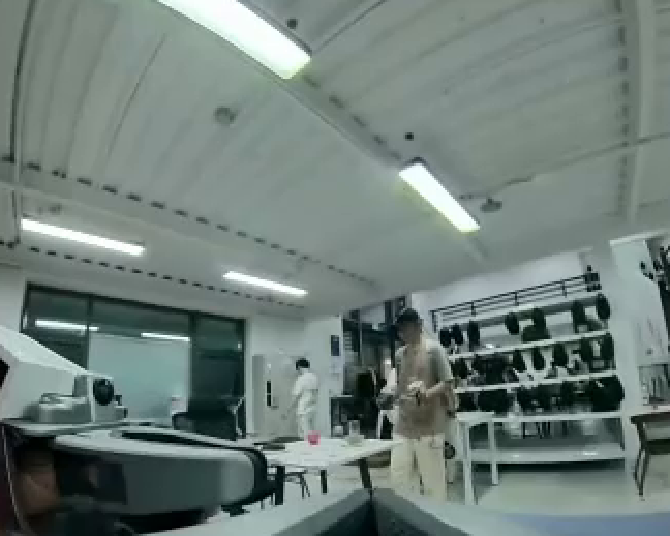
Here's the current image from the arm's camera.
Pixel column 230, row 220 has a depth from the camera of 3495 mm.
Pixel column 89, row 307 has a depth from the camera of 4168 mm.
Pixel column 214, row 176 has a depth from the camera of 2833 mm.
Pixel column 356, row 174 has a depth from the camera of 2892 mm.
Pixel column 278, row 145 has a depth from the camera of 2549 mm.
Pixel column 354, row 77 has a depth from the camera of 1991 mm.
